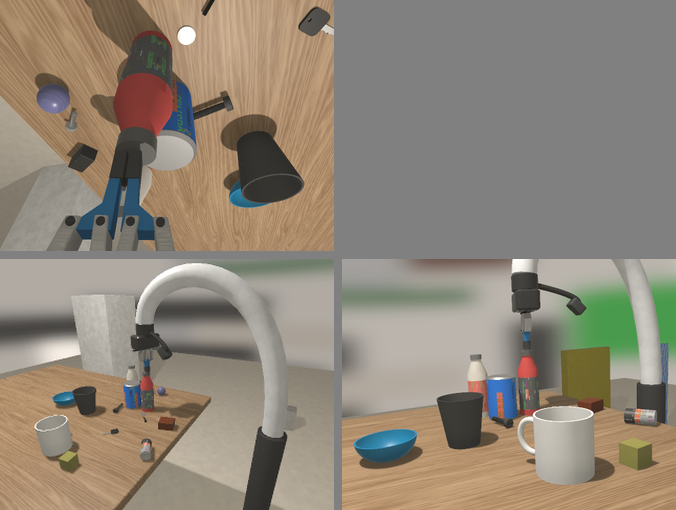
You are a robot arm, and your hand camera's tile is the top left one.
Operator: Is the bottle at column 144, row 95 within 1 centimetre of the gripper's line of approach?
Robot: Nope
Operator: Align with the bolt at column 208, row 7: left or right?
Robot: Right
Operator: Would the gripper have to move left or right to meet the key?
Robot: Right
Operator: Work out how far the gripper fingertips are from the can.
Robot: 8.6 centimetres
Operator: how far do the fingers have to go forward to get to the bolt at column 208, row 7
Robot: 16.4 centimetres
